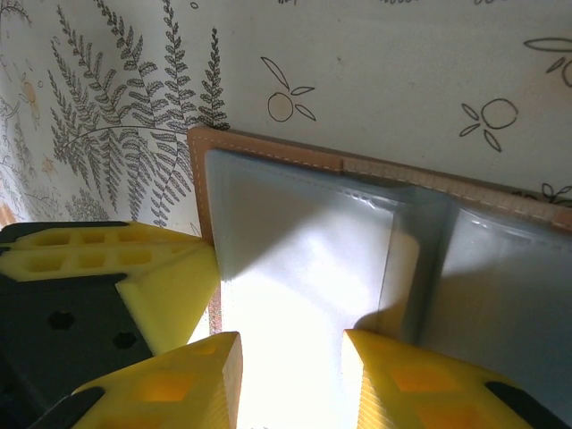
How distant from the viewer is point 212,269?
124 mm

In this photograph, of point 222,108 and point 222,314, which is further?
point 222,314

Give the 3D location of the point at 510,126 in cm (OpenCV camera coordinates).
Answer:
(4.1, -1.6, 6.4)

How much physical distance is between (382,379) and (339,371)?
4.6 centimetres

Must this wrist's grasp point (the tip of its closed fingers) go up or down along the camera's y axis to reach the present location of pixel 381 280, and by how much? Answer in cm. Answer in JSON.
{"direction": "up", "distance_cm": 2.0}

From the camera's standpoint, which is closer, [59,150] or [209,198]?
[209,198]

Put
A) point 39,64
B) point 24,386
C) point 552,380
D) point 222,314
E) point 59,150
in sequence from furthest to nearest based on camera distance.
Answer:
point 59,150, point 39,64, point 222,314, point 24,386, point 552,380

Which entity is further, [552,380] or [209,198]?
[209,198]

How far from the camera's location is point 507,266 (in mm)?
69

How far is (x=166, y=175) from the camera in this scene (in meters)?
0.140

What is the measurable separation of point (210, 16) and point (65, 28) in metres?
0.092

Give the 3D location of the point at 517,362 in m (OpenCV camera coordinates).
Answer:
(0.050, 0.032, 0.074)

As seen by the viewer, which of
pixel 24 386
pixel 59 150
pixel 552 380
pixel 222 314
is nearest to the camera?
pixel 552 380

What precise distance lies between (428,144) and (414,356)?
0.045m

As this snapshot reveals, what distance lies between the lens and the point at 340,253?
89 mm

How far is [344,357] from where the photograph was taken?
91mm

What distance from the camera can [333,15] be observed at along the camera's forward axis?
77 mm

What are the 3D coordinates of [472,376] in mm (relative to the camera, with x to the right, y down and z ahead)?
(34, 30, 64)

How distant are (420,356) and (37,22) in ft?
0.685

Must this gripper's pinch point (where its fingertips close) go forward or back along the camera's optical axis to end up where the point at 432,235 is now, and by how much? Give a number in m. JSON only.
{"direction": "back", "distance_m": 0.018}

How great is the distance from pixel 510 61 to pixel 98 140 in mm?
166

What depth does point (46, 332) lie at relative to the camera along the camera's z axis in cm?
8.9

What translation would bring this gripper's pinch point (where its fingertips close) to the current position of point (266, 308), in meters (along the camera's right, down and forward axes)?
(-0.009, -0.004, 0.025)

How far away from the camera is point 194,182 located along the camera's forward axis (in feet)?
0.419

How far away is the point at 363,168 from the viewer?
0.275ft

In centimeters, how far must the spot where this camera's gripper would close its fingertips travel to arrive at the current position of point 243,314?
4.0

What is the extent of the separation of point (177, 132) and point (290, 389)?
102 mm
